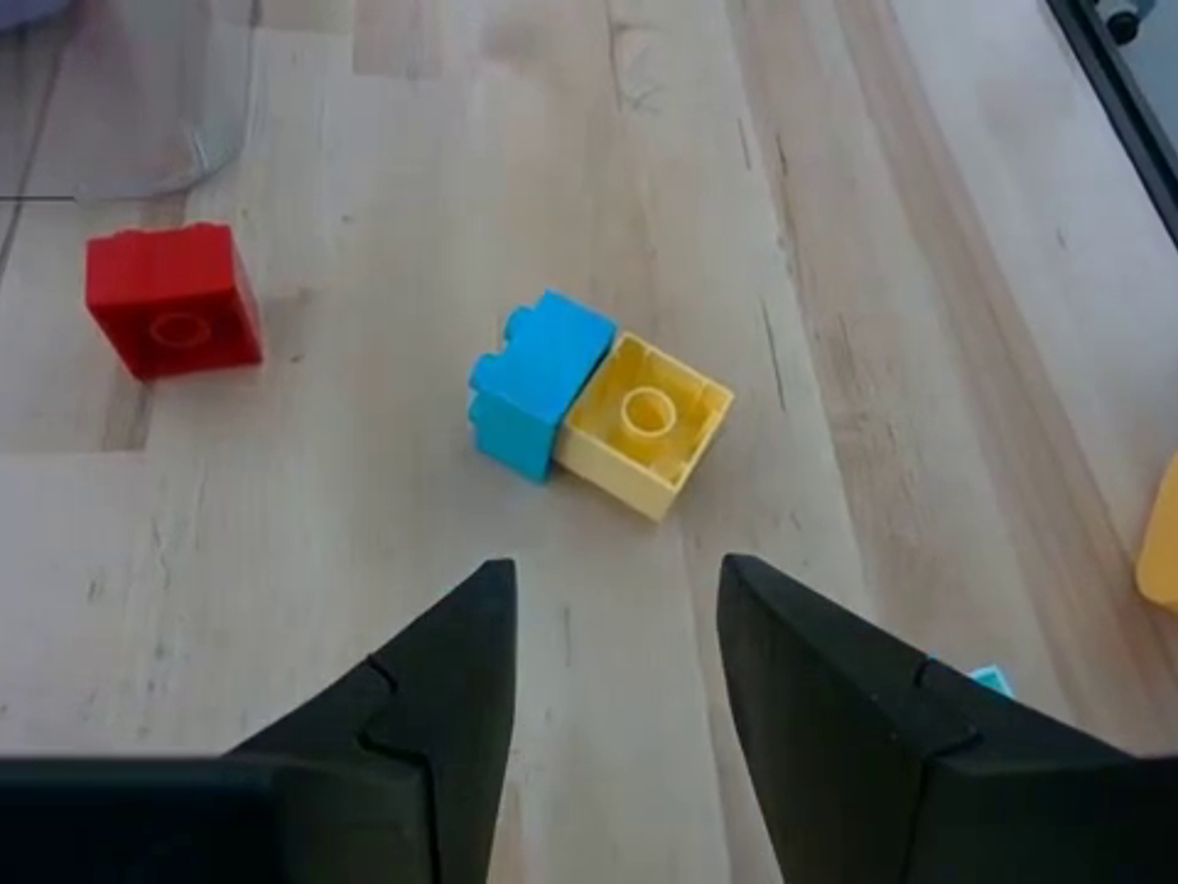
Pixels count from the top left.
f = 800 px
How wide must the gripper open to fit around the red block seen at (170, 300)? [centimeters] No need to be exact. approximately 3 cm
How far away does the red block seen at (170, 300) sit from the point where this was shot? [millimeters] approximately 178 mm
